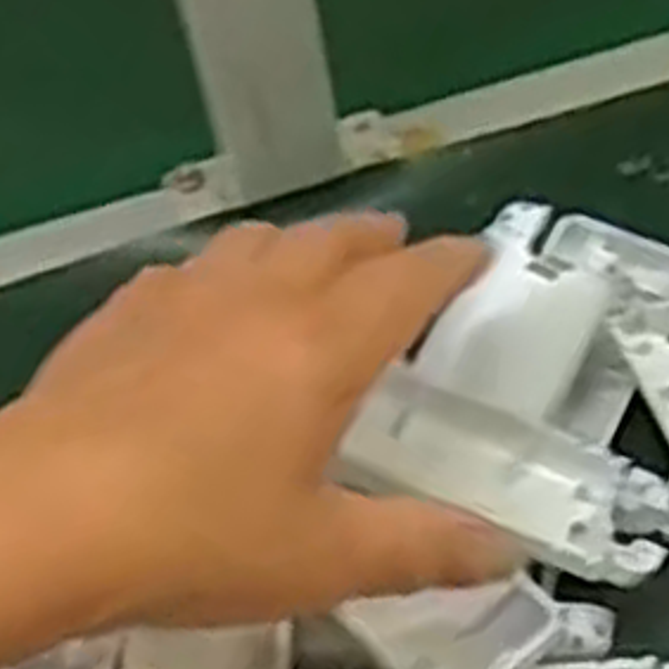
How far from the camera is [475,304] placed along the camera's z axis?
49.1 cm

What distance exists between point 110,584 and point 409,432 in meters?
0.140

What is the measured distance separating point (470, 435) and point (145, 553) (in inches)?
5.73

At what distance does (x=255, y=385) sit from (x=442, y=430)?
0.120 m

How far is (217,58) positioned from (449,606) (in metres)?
0.187

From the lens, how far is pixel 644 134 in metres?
0.571

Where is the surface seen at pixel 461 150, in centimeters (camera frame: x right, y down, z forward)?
(4.5, -6.5, 57.1)

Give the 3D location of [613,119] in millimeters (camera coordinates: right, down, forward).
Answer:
(100, -77, 577)

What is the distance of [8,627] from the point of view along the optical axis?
1.120 feet

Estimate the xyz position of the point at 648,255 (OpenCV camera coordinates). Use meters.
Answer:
(0.098, -0.025, 0.502)

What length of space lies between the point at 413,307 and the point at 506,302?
9.0cm

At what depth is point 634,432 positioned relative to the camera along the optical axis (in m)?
0.485

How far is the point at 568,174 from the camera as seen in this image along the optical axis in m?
0.560

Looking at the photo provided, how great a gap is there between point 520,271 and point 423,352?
0.038 metres

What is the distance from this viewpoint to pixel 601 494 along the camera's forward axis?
0.468 m

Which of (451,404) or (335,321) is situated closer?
(335,321)

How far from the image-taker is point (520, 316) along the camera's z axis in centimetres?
48.5

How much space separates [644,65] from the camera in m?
0.594

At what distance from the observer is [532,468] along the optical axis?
1.546 ft
